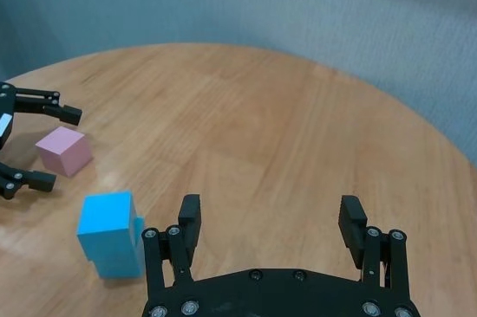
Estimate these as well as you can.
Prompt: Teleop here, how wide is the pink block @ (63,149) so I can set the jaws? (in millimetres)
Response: For the pink block @ (63,149), the width is 48 mm.

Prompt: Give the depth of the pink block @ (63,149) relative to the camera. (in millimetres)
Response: The camera sees the pink block @ (63,149) at a depth of 301 mm.

